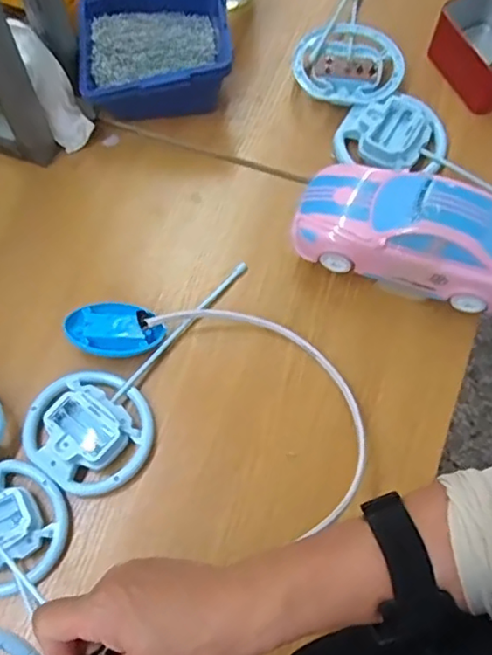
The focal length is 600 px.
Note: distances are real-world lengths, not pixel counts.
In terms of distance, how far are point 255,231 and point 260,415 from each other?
6.69 inches

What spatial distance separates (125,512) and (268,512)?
11.6cm

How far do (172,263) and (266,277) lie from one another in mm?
88

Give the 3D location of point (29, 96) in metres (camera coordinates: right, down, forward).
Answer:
(-0.185, -0.192, 0.543)

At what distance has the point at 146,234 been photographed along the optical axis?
0.579m

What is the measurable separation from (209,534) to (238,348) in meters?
0.162

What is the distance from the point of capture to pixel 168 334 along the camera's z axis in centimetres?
52.8

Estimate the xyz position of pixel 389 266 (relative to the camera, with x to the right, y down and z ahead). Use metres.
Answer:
(0.114, -0.045, 0.495)

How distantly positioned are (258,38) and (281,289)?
0.293 m

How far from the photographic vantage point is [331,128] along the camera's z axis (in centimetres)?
61.2

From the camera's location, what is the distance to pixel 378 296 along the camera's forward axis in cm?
53.5

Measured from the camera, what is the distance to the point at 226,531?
45.3 cm

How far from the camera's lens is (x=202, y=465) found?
1.585 ft

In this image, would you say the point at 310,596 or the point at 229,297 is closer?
the point at 310,596

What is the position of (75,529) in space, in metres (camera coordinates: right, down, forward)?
(-0.138, 0.164, 0.467)

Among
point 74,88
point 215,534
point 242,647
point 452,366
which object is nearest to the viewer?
point 242,647

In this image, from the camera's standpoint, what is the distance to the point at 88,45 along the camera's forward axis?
1.934ft

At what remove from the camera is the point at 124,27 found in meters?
0.606

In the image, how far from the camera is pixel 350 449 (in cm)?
47.6

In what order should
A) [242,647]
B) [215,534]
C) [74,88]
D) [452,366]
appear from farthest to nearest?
[74,88]
[452,366]
[215,534]
[242,647]

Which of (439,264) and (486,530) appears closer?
(486,530)

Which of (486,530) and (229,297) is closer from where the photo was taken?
(486,530)

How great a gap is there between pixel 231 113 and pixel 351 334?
0.257m
